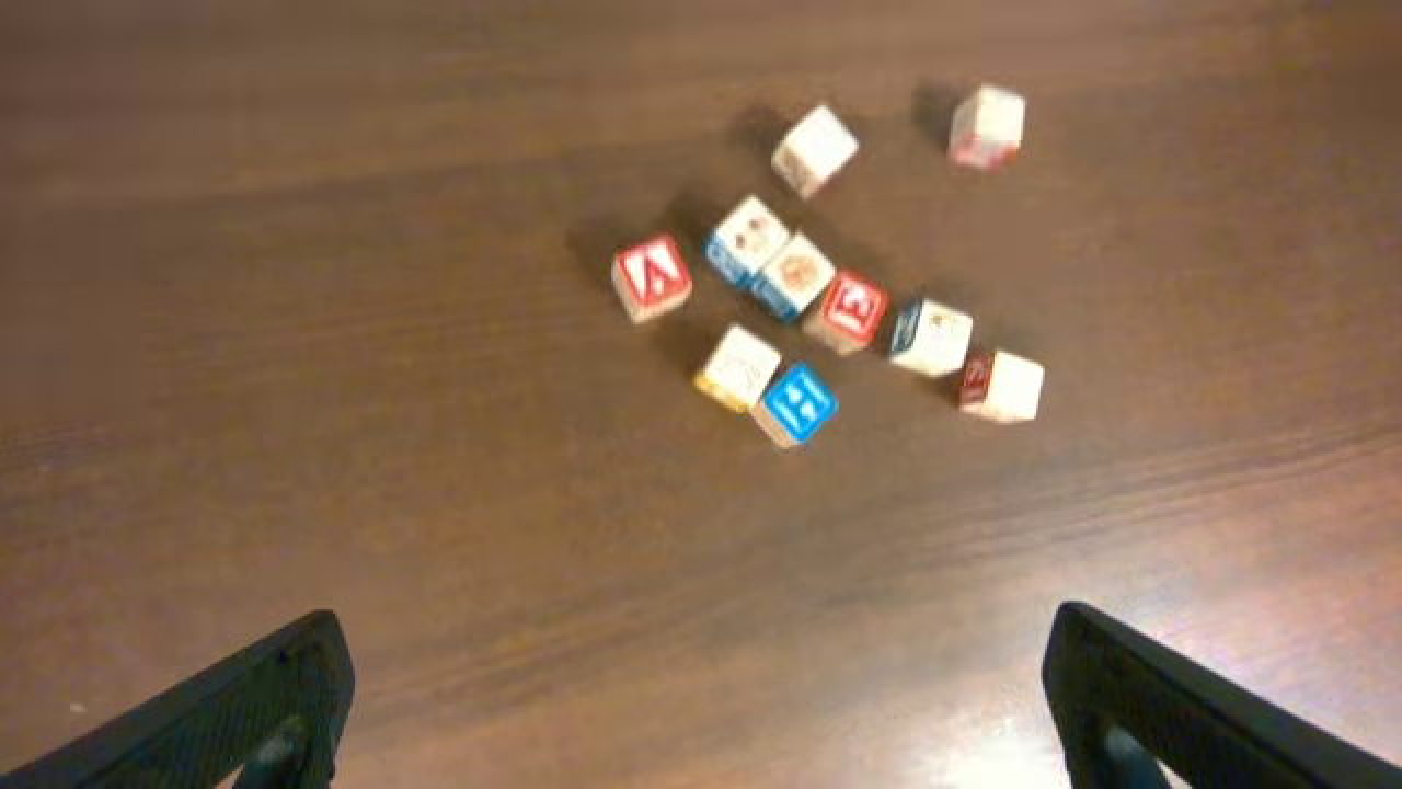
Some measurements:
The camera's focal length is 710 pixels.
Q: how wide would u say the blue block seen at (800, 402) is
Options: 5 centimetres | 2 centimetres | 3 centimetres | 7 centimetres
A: 3 centimetres
